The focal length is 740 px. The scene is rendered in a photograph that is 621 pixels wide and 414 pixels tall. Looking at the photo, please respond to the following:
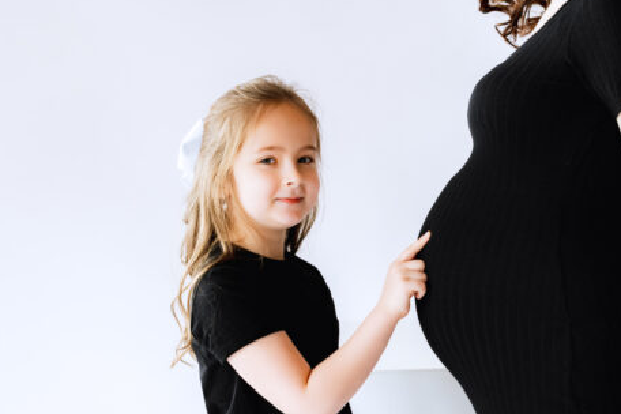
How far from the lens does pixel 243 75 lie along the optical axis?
190cm

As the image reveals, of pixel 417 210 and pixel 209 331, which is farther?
pixel 417 210

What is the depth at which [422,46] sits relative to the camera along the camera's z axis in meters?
1.93

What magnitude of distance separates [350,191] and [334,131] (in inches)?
6.3

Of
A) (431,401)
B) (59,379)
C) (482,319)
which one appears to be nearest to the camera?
(482,319)

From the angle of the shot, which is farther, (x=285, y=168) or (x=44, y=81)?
(x=44, y=81)

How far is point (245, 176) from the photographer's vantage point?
1072mm

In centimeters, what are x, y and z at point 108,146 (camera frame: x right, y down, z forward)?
(-52, -16, 189)

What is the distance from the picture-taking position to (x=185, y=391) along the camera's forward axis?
183 centimetres

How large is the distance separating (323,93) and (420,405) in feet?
2.74

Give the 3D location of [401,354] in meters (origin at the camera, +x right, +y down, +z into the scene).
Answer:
(0.21, 0.34, 1.71)

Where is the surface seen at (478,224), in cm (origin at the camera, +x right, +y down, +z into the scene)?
(20, 2, 90)

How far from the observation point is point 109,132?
189 centimetres

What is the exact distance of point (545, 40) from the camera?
87cm

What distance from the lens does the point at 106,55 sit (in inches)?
75.0

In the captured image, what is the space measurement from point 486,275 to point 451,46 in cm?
118

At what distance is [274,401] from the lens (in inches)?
38.8

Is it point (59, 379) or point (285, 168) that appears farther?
point (59, 379)

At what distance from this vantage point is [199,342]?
41.7 inches

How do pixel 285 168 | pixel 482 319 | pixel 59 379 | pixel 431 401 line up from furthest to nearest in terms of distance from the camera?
pixel 59 379 → pixel 431 401 → pixel 285 168 → pixel 482 319

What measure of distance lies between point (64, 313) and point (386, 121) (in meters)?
0.96

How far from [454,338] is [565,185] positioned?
228mm

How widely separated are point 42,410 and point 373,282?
2.96 feet
